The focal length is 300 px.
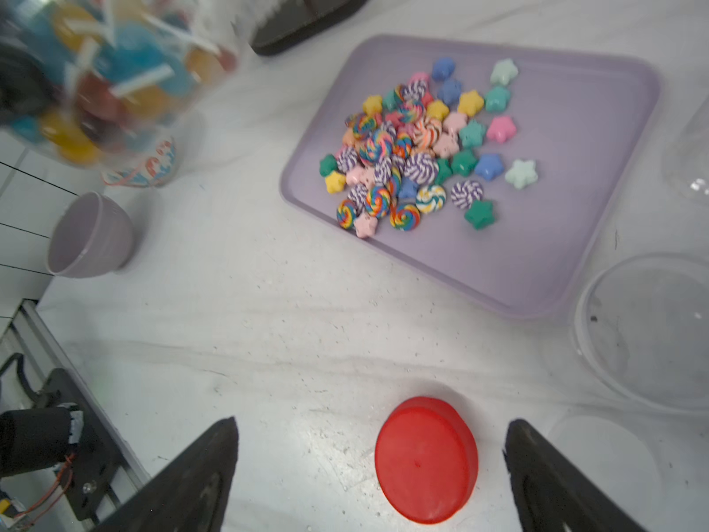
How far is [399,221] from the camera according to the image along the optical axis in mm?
276

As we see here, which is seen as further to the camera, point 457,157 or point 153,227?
point 153,227

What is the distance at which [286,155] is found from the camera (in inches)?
15.07

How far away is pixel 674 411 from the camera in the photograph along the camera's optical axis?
0.171 metres

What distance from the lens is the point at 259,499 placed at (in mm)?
268

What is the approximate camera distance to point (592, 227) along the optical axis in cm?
21.6

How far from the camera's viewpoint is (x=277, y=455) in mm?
272

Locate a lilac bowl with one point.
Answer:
(90, 236)

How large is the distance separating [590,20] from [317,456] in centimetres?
44.2

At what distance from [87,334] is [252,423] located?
329mm

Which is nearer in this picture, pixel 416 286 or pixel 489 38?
pixel 416 286

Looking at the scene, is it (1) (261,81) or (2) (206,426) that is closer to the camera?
(2) (206,426)

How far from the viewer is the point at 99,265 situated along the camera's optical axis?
41.6 cm

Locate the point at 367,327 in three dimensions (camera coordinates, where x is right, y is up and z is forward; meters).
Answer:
(0.012, -0.053, 0.271)

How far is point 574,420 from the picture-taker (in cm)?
19.0

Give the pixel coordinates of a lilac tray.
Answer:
[531,258]

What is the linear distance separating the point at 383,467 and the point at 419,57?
376 mm

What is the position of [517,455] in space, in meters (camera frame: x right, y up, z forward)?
(0.050, -0.054, 0.088)

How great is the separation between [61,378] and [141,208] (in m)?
0.243

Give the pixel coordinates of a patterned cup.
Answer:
(141, 166)
